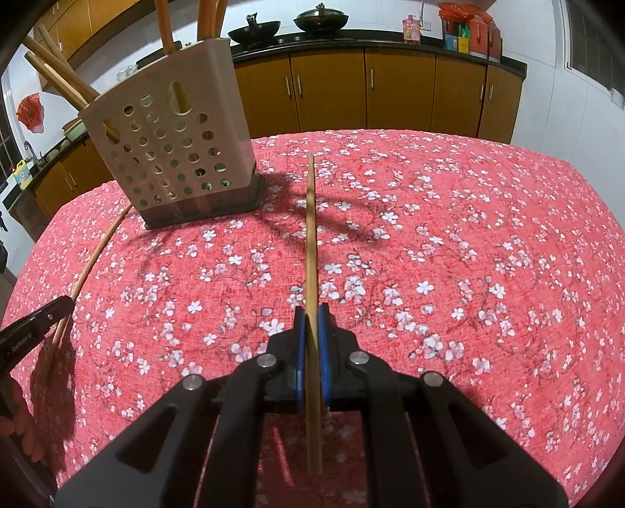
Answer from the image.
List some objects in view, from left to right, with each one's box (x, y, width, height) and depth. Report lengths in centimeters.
1. wooden cabinet: [236, 56, 64, 82], 101.3 cm
2. wooden cabinet: [290, 49, 76, 83], 102.8 cm
3. wooden cabinet: [365, 48, 71, 83], 99.7 cm
4. wooden cabinet: [431, 56, 55, 82], 94.5 cm

